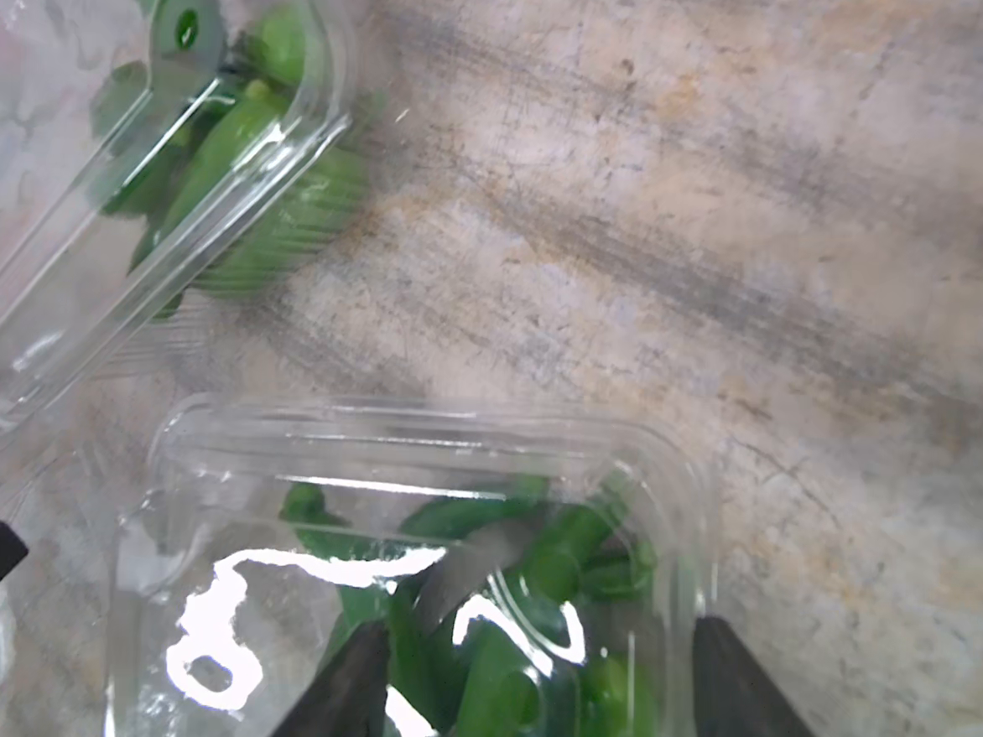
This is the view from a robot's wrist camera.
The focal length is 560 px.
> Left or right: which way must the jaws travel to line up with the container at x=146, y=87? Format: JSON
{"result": "left"}
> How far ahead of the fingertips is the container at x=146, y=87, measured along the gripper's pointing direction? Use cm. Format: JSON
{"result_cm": 11.9}
